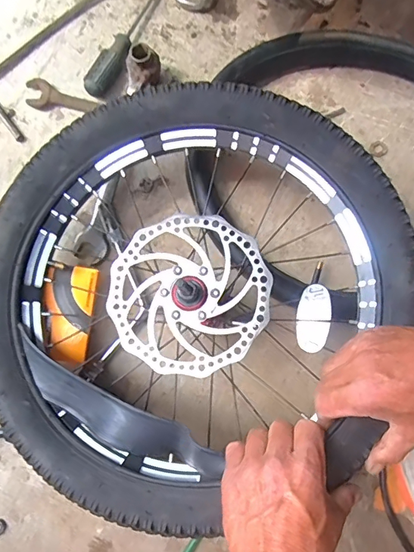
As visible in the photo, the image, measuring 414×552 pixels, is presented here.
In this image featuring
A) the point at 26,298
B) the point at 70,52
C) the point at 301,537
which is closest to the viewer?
the point at 301,537

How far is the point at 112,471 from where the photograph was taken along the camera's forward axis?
0.41m

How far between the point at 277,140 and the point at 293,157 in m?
0.02

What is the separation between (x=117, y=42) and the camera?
0.62m

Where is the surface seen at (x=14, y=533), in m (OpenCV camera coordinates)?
(-0.219, 0.297, 0.492)

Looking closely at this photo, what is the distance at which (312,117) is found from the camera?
46.5cm

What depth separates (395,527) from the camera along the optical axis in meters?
0.48

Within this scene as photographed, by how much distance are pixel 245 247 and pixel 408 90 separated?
41.4 centimetres

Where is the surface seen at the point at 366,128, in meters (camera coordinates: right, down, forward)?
(0.224, -0.199, 0.627)

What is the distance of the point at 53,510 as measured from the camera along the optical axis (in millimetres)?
493

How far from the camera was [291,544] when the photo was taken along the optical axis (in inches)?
11.54

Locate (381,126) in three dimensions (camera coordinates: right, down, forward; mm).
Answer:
(244, -202, 623)

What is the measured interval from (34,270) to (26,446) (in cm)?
18.0

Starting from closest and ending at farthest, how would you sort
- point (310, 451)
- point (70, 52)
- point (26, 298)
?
point (310, 451) → point (26, 298) → point (70, 52)

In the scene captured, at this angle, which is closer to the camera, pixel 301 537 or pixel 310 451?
pixel 301 537

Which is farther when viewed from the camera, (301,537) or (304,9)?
(304,9)

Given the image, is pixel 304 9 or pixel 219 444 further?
pixel 304 9

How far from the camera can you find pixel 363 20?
27.09 inches

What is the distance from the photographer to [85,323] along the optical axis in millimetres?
495

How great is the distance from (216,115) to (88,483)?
15.15 inches

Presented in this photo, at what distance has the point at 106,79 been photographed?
608 millimetres

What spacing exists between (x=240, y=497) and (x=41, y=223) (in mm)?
337

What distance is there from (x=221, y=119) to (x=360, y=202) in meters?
0.17
